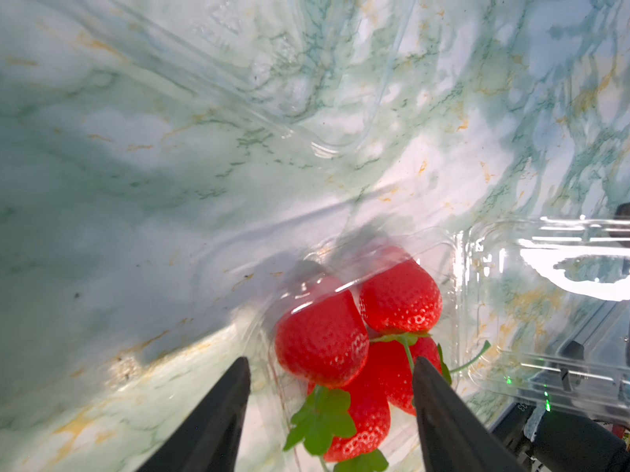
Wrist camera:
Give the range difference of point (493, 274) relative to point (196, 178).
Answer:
12.6 centimeters
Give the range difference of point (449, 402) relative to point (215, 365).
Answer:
-4.1 centimeters
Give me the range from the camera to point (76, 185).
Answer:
8.0 centimeters
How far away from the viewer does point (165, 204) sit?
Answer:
9.2 centimeters
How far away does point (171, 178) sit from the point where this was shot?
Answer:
9.1 centimeters
